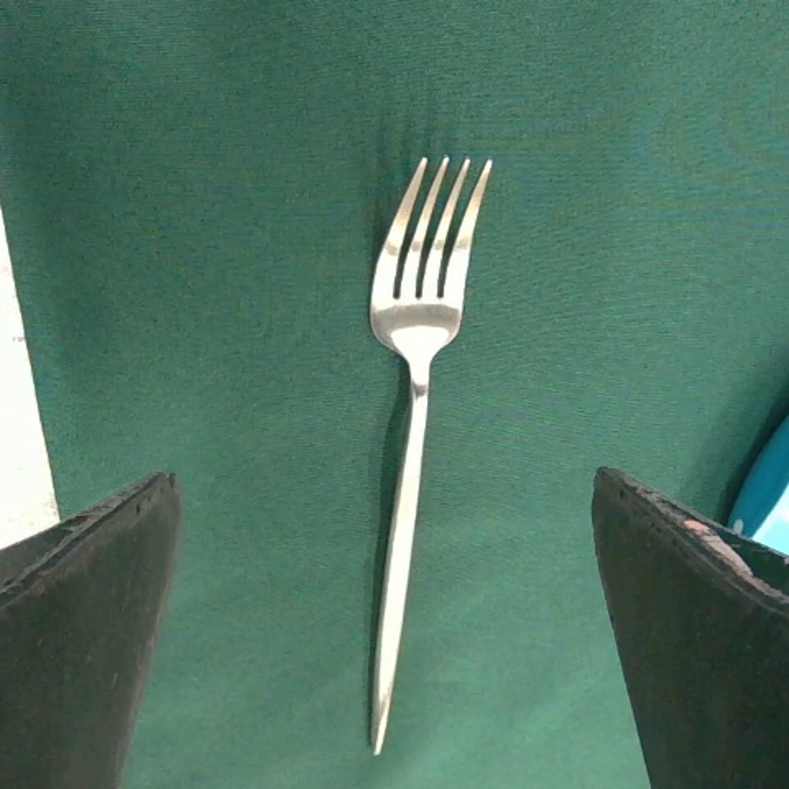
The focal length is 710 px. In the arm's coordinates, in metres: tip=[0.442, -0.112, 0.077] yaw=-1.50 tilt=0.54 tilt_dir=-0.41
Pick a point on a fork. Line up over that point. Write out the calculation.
Fork: pixel (418, 304)
Spot straight below the gripper: (328, 380)
Gap right in the picture: about 0.025 m
Gap up in the picture: about 0.020 m
Picture right, in the arm's axes = (cos(yaw), sin(yaw)) = (cos(-1.50), sin(-1.50)) = (0.071, -0.997)
Picture up, in the arm's axes = (-sin(yaw), cos(yaw)) = (0.997, 0.071)
Move = gap right * picture right + gap up * picture up = 0.025 * (0.071, -0.997) + 0.020 * (0.997, 0.071) = (0.022, -0.024) m
Goal = tip + move = (0.442, -0.112) + (0.022, -0.024) = (0.464, -0.136) m
Distance to move = sqrt(0.022^2 + (-0.024)^2) = 0.033 m
Lined up before the move (within 0.02 m)? 0.033 >= 0.02, so no
